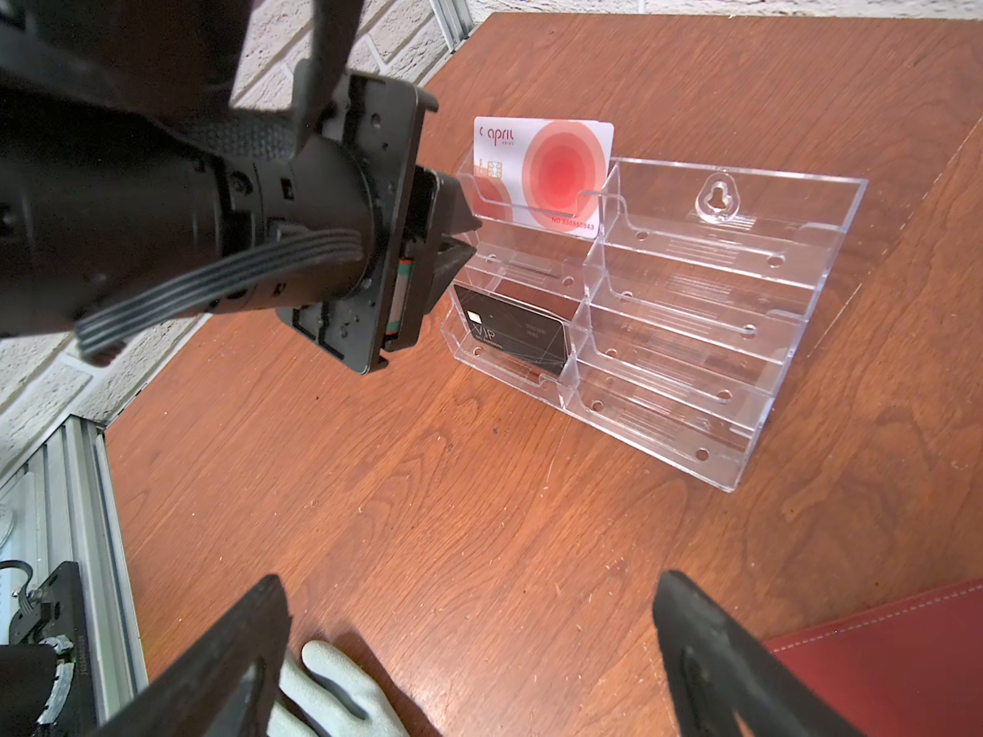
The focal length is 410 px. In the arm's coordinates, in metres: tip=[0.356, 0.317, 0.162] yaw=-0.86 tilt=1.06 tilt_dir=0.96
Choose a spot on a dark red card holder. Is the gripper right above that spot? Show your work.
Dark red card holder: pixel (926, 651)
Spot straight below the gripper: (585, 608)
Gap right in the image ~ 0.129 m
Gap up in the image ~ -0.016 m
Image right, in the arm's axes = (cos(yaw), sin(yaw)) = (cos(-0.86), sin(-0.86)) = (0.652, -0.758)
Image up, in the arm's axes = (-sin(yaw), cos(yaw)) = (0.758, 0.652)
Move = gap right * image right + gap up * image up = 0.129 * (0.652, -0.758) + (-0.016) * (0.758, 0.652) = (0.072, -0.108) m
New position = tip + move = (0.356, 0.317) + (0.072, -0.108) = (0.428, 0.209) m
Distance to move = sqrt(0.072**2 + (-0.108)**2) = 0.130 m
Lined up (within 0.02 m)? 0.130 >= 0.02, so no
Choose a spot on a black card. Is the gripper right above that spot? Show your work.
Black card: pixel (511, 332)
Spot straight below the gripper: (585, 608)
Gap right in the image ~ -0.022 m
Gap up in the image ~ 0.154 m
Image right, in the arm's axes = (cos(yaw), sin(yaw)) = (cos(-0.86), sin(-0.86)) = (0.652, -0.758)
Image up, in the arm's axes = (-sin(yaw), cos(yaw)) = (0.758, 0.652)
Move = gap right * image right + gap up * image up = -0.022 * (0.652, -0.758) + 0.154 * (0.758, 0.652) = (0.102, 0.117) m
New position = tip + move = (0.356, 0.317) + (0.102, 0.117) = (0.458, 0.434) m
Distance to move = sqrt(0.102**2 + 0.117**2) = 0.155 m
Lined up (within 0.02 m)? 0.155 >= 0.02, so no
